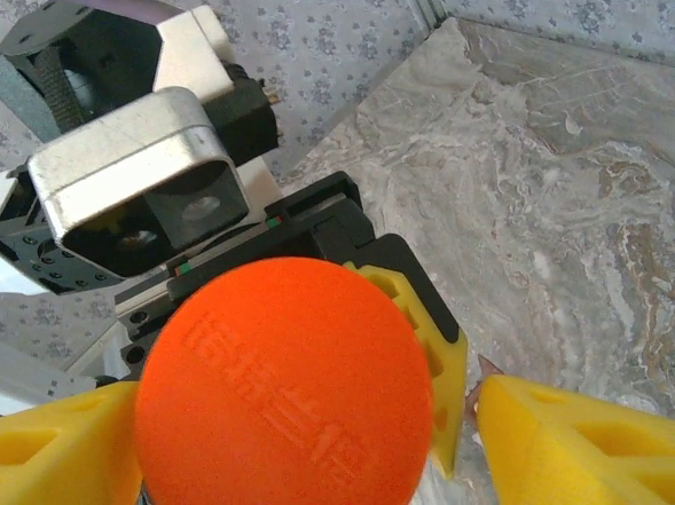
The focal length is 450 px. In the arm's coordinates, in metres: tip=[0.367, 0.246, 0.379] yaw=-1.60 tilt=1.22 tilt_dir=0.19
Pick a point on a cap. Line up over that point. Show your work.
Cap: pixel (287, 403)
Where the gripper would land: (314, 400)
Offset right in the image: about 0.008 m (measured parallel to the ground, though from here the point appears left of the landing spot)
Offset up in the image: about -0.009 m
Image right, in the arm's axes = (cos(yaw), sin(yaw)) = (cos(-1.60), sin(-1.60)) = (-0.029, -1.000)
Image up, in the arm's axes = (-sin(yaw), cos(yaw)) = (1.000, -0.029)
Move = offset right * image right + offset up * image up = 0.008 * (-0.029, -1.000) + (-0.009) * (1.000, -0.029) = (-0.009, -0.008) m
New position = tip + move = (0.367, 0.246) + (-0.009, -0.008) = (0.358, 0.238) m
Length of the move = sqrt((-0.009)^2 + (-0.008)^2) = 0.012 m
Already lined up (within 0.02 m)? 0.012 < 0.02, so yes
